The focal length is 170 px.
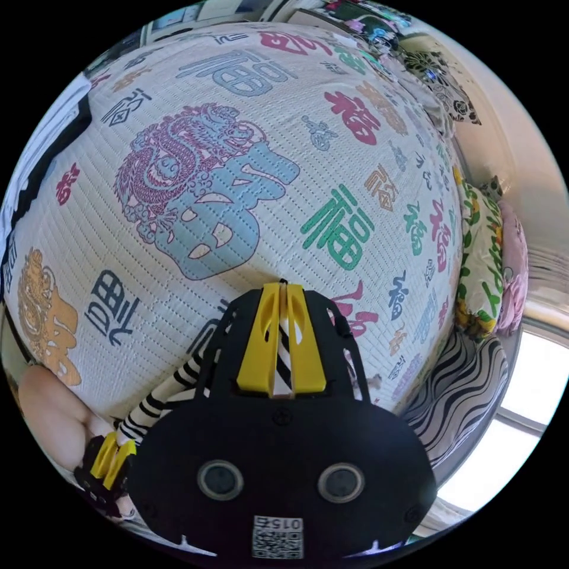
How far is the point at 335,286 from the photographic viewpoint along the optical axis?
217 millimetres

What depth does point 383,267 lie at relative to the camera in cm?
24.8

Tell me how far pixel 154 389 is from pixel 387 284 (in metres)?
0.376

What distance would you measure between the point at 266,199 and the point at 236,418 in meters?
0.185

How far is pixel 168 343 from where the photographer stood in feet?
0.489

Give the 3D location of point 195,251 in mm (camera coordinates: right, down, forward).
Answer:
(-88, -38, 147)

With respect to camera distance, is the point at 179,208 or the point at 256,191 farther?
the point at 256,191

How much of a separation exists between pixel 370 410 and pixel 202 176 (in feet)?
0.706

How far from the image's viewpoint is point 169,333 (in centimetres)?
14.9

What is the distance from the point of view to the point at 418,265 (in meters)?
0.301

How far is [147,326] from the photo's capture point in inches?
5.43

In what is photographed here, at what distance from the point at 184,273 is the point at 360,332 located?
26.1 cm

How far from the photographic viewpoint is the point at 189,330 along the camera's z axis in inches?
6.18

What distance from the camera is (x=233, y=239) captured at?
0.524 ft

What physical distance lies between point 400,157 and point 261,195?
0.346 metres

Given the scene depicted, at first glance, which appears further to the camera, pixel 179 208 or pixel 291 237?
pixel 291 237

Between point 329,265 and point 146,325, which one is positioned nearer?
point 146,325

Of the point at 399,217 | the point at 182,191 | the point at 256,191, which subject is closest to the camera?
the point at 182,191

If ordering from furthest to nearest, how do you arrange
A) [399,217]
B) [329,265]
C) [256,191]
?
[399,217]
[329,265]
[256,191]

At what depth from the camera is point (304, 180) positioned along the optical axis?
0.177 m

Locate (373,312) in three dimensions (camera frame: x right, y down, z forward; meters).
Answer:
(0.147, 0.038, 0.255)

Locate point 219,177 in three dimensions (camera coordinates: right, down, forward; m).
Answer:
(-0.068, -0.116, 0.142)

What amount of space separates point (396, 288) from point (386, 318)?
6.0 centimetres
